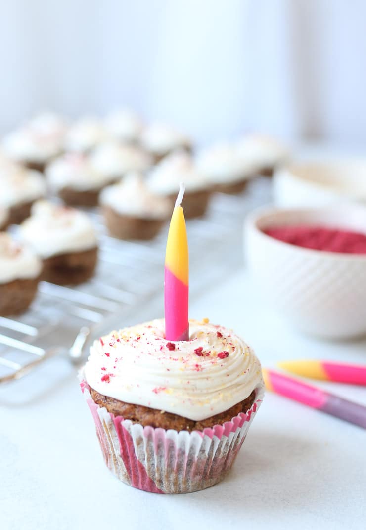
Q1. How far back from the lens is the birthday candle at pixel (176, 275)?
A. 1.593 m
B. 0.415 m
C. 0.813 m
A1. B.

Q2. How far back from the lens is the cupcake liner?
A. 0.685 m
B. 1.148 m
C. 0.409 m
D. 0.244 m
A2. C.

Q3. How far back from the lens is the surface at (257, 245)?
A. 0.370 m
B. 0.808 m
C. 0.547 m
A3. C.

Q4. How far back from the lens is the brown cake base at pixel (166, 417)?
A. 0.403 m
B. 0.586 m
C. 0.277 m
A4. A.

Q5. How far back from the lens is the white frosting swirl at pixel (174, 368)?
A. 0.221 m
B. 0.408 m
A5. B.

